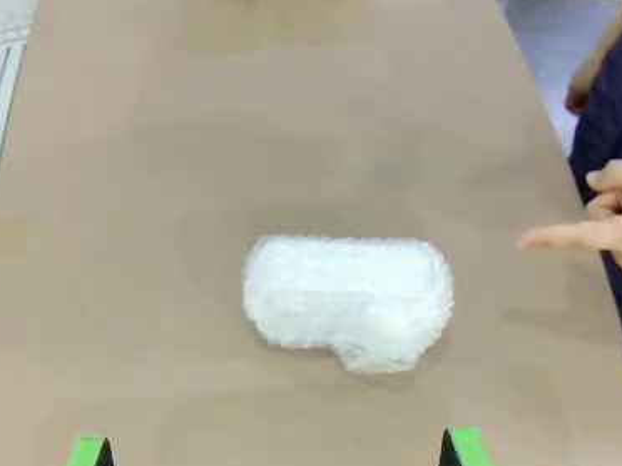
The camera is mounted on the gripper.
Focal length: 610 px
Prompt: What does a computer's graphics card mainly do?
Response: Renders images for the display

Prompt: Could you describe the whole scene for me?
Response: A whitish bundle that looks like it is in bubble wrap lies on a plain brown surface. A hand reaches in from the right with a finger extended toward the left. Two bright green tips show at the bottom edge of the view.

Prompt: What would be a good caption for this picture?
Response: A hand points across a brown tabletop with a white wrapped bundle on it.

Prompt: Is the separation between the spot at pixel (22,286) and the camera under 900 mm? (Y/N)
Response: Y.

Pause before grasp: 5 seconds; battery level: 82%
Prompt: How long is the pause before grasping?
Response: 5 seconds

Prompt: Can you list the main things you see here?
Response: White wrapped bundle, brown surface, hand, green gripper tips

